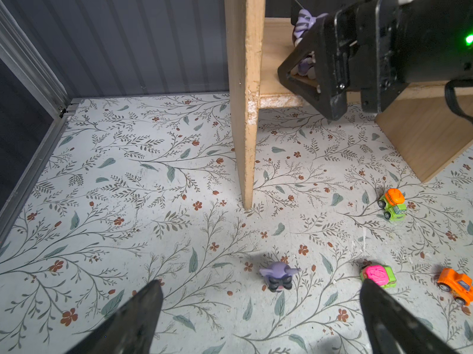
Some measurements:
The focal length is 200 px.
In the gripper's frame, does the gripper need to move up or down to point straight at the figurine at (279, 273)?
Down.

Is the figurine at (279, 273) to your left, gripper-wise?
No.

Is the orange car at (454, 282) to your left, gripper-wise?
No.

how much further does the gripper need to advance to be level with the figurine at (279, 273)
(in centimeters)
About 11.6 centimeters.

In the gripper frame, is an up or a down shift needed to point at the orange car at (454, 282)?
Down.

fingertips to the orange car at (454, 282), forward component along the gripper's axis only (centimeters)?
About 13.3 centimeters.

